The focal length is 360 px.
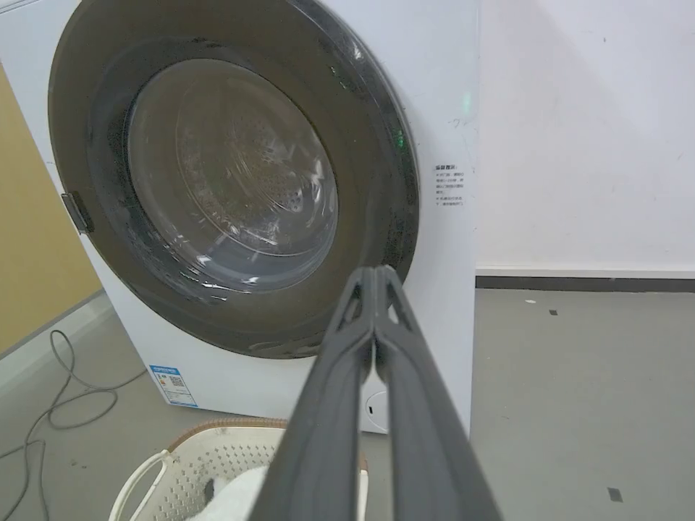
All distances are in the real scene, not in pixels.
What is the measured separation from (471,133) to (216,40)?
272mm

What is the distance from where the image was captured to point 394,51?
33.7 centimetres

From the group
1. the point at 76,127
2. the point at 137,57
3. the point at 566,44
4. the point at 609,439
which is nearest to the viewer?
the point at 137,57

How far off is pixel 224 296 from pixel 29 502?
22.61 inches

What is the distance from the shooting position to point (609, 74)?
0.694 m

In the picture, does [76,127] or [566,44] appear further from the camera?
[566,44]

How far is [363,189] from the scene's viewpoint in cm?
38.3

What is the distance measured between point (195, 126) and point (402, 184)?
302mm

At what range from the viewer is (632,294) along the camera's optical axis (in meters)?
0.884

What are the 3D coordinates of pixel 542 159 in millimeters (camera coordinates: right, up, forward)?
(459, 238, 804)

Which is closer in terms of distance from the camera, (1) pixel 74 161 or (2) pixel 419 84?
(2) pixel 419 84

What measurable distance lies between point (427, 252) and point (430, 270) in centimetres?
2.6

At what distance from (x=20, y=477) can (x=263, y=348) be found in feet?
2.042

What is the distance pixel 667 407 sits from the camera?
0.603 metres

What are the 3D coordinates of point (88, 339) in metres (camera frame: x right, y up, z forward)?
(-0.793, -0.241, 1.113)

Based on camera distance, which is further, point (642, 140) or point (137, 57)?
point (642, 140)

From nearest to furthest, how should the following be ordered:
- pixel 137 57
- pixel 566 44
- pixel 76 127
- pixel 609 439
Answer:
pixel 137 57 → pixel 76 127 → pixel 609 439 → pixel 566 44

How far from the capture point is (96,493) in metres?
0.649

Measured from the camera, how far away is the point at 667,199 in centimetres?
76.8

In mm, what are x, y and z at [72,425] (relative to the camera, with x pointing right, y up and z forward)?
(-617, -370, 807)

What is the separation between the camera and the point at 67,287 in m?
1.107

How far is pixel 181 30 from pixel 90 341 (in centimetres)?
107.0

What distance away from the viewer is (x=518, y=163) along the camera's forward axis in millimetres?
824
